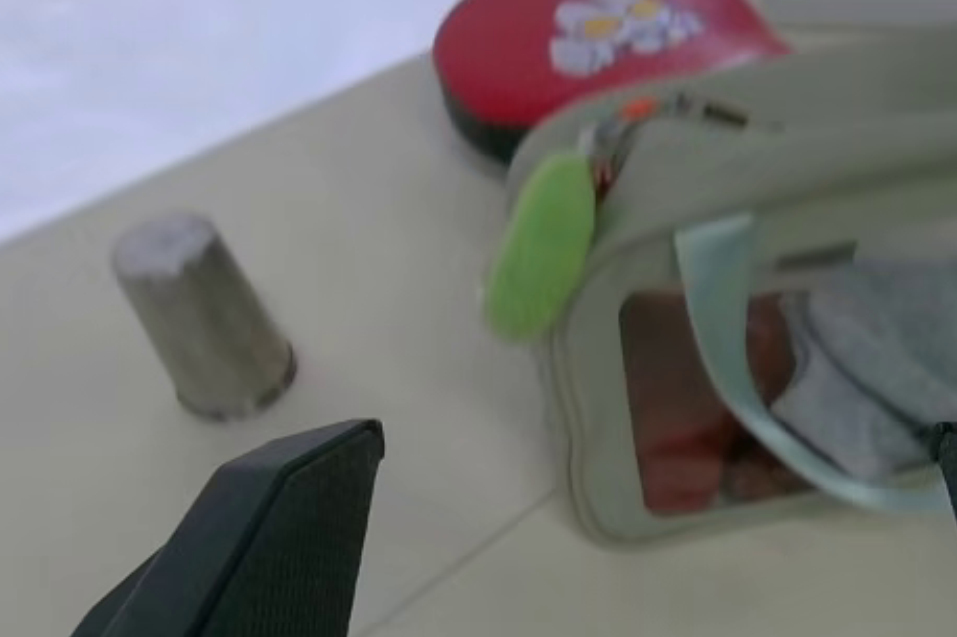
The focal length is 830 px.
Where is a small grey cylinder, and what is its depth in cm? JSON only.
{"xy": [203, 312], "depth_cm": 36.7}
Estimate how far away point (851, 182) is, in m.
0.23
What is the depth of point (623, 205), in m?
0.23
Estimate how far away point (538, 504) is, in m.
0.35
